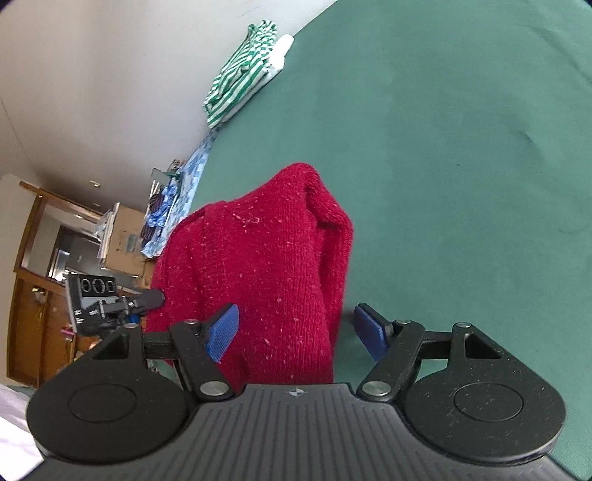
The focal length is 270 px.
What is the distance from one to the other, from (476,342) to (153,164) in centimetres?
139.8

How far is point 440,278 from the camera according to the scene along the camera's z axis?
0.140m

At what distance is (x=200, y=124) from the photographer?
0.916 meters

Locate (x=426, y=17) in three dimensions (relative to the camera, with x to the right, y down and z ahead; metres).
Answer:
(0.139, -0.241, 0.204)

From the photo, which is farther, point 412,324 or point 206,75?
point 206,75

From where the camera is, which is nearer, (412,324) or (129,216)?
(412,324)

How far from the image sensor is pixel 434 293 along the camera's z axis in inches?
5.48

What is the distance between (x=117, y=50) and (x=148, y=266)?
3.276 feet

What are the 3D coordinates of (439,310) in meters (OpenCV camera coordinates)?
(0.077, 0.040, 0.134)

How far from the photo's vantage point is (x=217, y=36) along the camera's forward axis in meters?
0.561

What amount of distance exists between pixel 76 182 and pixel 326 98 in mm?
1860

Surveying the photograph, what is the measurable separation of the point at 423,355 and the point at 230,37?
78.0 centimetres

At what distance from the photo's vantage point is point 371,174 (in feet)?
0.683

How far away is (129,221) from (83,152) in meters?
0.476

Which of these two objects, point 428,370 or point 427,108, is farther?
point 427,108

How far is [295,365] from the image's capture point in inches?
4.45

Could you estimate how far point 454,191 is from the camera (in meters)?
0.147

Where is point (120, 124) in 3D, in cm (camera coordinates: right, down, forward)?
(-74.1, -46.7, 89.1)

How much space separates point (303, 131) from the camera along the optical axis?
0.317 metres

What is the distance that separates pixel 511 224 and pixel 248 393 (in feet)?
0.470

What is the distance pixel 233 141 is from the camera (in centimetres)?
53.9

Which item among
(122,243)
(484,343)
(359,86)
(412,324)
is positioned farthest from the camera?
(122,243)

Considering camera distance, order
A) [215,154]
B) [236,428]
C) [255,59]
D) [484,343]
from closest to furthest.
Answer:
[236,428] < [484,343] < [255,59] < [215,154]
